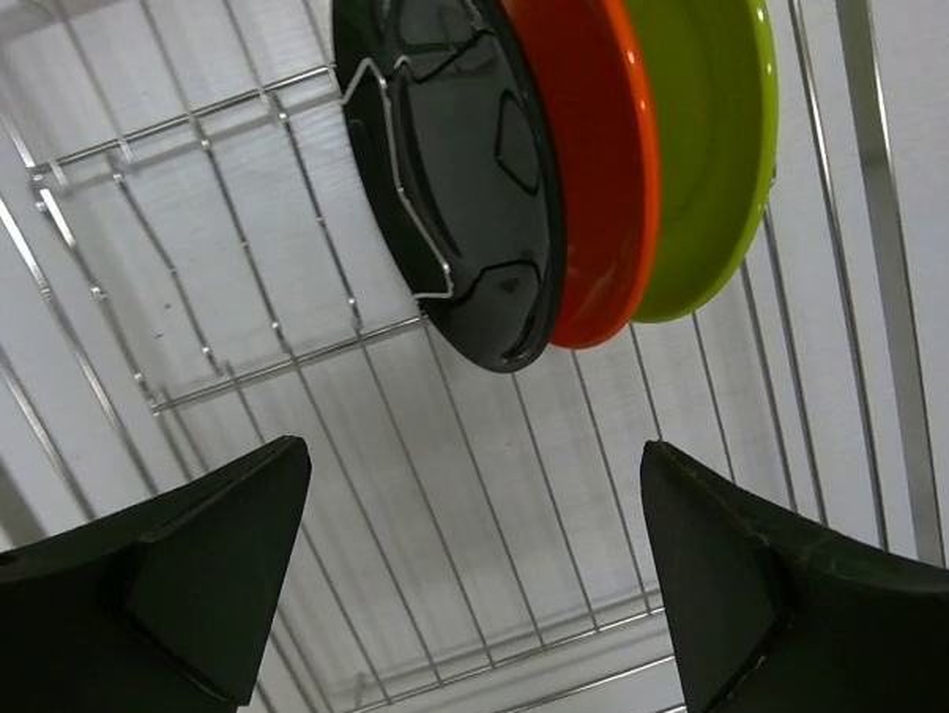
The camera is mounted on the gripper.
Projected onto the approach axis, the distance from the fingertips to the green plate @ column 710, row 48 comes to 89 millimetres.
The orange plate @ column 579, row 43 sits 106 millimetres from the gripper's fingertips.
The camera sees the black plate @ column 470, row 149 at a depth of 177 millimetres.
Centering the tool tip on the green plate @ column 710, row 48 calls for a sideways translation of 62 millimetres to the right.
